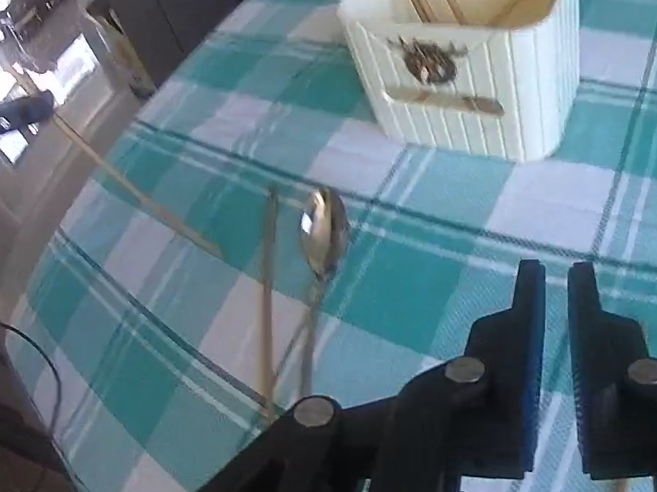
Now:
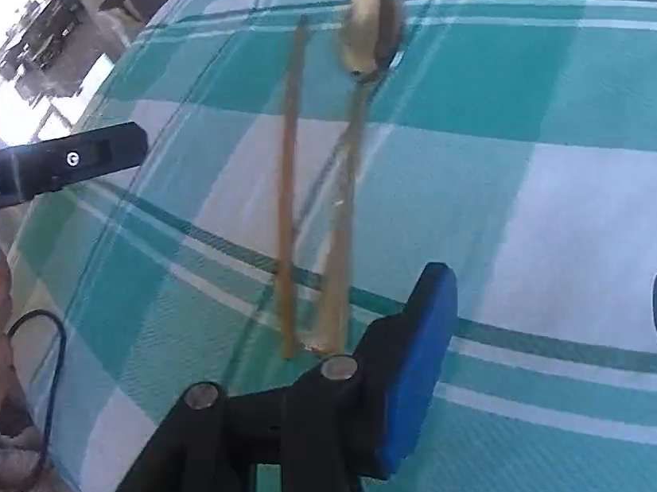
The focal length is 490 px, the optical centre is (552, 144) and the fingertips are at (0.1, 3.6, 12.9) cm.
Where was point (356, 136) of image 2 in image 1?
[313, 320]
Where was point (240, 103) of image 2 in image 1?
[227, 255]
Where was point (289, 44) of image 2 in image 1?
[264, 211]
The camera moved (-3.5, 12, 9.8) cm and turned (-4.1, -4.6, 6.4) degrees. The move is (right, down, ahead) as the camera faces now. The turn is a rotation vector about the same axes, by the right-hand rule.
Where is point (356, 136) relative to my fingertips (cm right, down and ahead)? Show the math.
Match in image 1: (313, 320)
Lens distortion: too large to triangulate
Depth ~ 21.7 cm
Right of the camera ~ -9.2 cm
Down from the camera ~ -0.4 cm
Offset = (right, down, depth) - fingertips = (-9.2, -0.4, 21.7) - (0.1, 3.6, 12.9) = (-9.3, -4.0, 8.8) cm
Between the fingers? no
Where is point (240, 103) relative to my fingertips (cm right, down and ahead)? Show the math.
Match in image 1: (227, 255)
Lens distortion: too large to triangulate
Depth ~ 25.6 cm
Right of the camera ~ -19.2 cm
Down from the camera ~ -2.5 cm
Offset = (right, down, depth) - fingertips = (-19.2, -2.5, 25.6) - (0.1, 3.6, 12.9) = (-19.3, -6.1, 12.7) cm
Between the fingers? no
